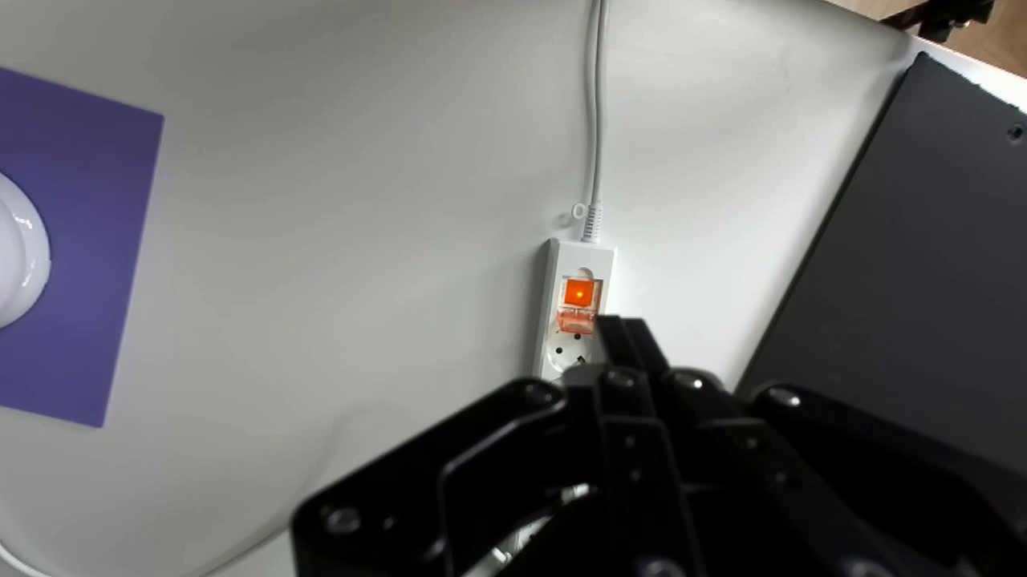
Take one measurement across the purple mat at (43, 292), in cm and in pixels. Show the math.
True size ≈ 25.6 cm
Opposite edges: (20, 409), (83, 91)
Apparent size = √((83 - 20)² + (409 - 91)²) = 324 px
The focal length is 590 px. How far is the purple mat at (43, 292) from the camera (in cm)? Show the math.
Distance from the camera = focal length · true size / apparent size = 590 · 25.6 / 324 = 46.6 cm
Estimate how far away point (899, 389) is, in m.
0.532
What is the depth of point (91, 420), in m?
0.476
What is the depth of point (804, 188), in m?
0.497
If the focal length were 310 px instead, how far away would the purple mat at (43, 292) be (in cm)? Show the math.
Distance from the camera = focal length · true size / apparent size = 310 · 25.6 / 324 = 24.5 cm
